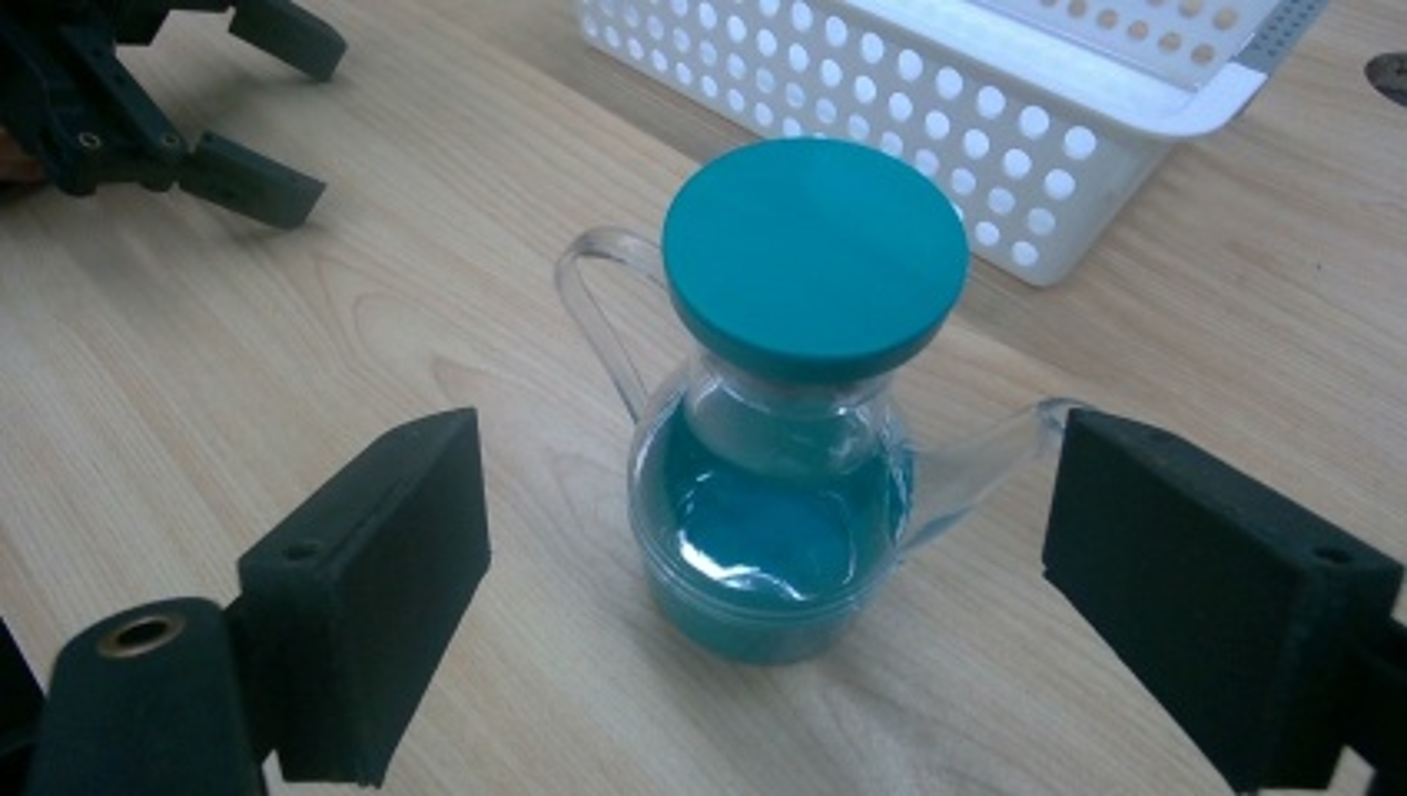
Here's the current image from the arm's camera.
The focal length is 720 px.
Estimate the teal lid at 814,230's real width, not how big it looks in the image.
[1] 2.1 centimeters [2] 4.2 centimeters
[2]
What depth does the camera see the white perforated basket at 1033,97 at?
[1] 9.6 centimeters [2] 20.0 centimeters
[2]
